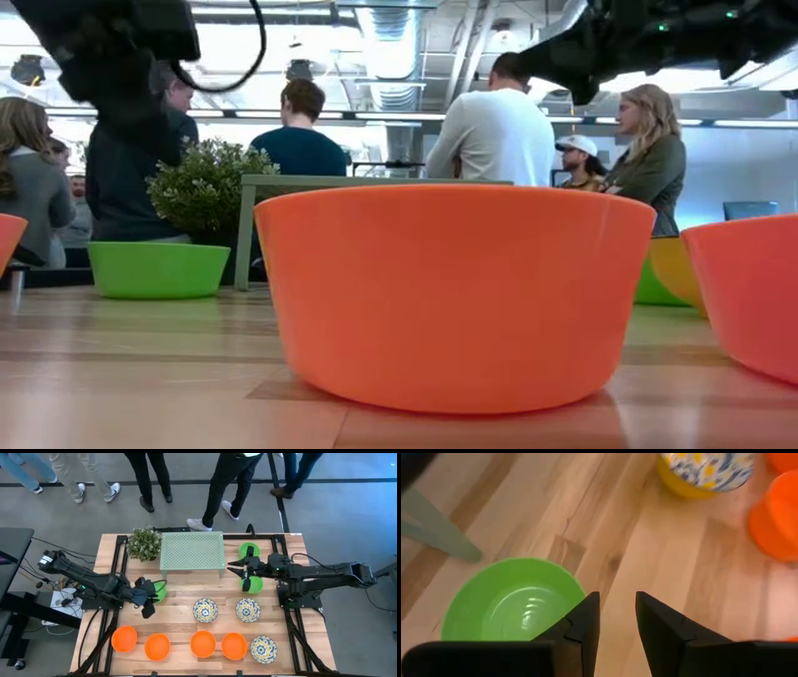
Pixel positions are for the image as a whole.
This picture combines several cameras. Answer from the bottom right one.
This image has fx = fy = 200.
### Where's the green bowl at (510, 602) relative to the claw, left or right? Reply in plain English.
The green bowl at (510, 602) is positioned to the gripper's left.

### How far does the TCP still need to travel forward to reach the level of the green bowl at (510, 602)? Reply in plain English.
The approach depth from the fingertips to the green bowl at (510, 602) is about 7.7 cm.

